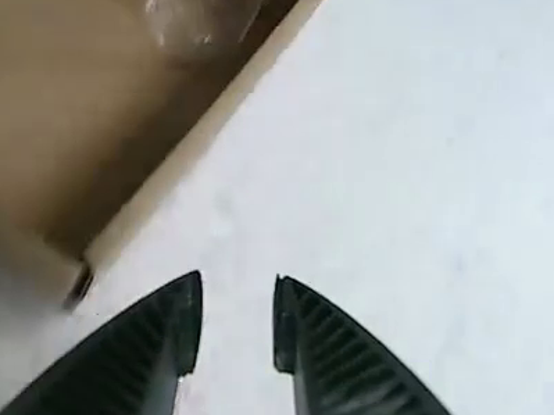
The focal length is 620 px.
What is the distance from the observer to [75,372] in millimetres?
99

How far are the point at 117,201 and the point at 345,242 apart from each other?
8.9 cm

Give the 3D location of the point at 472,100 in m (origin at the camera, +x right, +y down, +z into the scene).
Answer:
(0.095, -0.052, 0.304)

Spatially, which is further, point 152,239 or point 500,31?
point 500,31

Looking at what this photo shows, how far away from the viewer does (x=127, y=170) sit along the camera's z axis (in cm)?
23.1

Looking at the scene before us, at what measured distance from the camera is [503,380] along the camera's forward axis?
24.9 centimetres

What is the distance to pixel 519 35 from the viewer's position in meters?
0.34

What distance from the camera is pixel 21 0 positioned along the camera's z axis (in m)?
0.24

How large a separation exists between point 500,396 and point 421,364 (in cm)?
3.6

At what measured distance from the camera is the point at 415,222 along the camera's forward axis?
10.34 inches

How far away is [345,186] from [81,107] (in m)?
0.11

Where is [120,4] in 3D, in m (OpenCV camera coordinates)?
(-0.064, -0.083, 0.256)

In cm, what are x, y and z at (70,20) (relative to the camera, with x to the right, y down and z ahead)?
(-8.1, -7.4, 24.5)

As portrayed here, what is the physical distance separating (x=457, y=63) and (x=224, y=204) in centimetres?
15.1

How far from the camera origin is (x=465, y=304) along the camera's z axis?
256 millimetres

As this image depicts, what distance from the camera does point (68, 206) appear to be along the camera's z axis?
0.22 meters

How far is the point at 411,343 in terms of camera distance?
0.789 feet

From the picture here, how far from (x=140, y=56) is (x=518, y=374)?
7.79 inches

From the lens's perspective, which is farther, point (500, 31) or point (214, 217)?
point (500, 31)

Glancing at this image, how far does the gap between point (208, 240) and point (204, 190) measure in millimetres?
20

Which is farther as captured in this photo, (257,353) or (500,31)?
(500,31)
